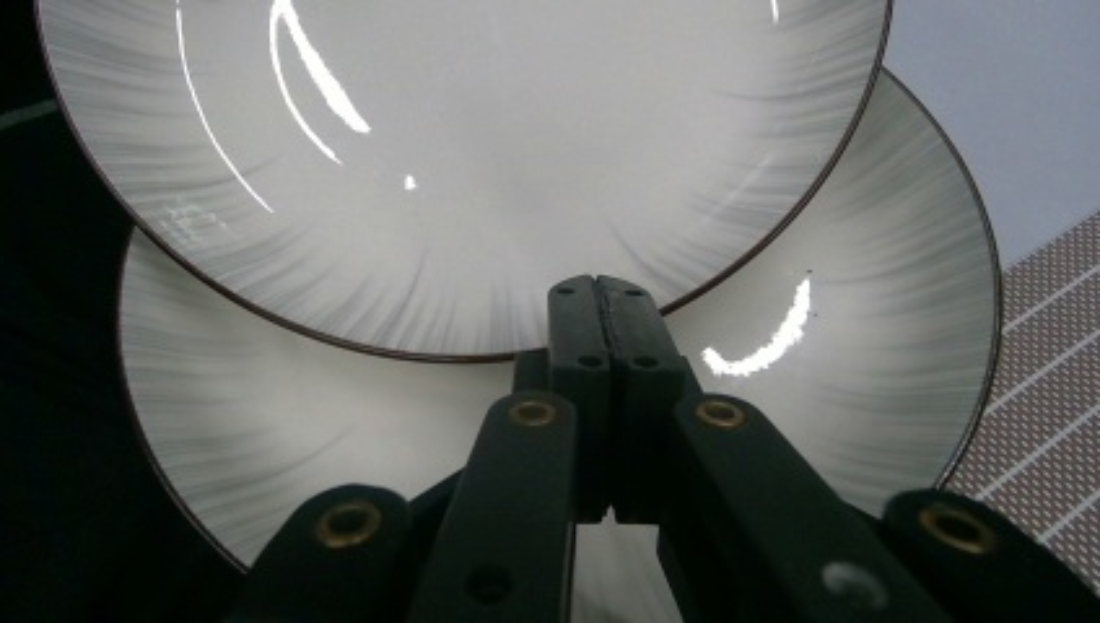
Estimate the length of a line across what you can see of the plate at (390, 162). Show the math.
Real size: about 16.1 cm
Opposite edges: (110, 180), (818, 180)
Size in pixels = 818 - 110 = 708 px
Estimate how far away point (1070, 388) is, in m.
0.139
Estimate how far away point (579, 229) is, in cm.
15.8
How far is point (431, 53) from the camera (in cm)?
16.6
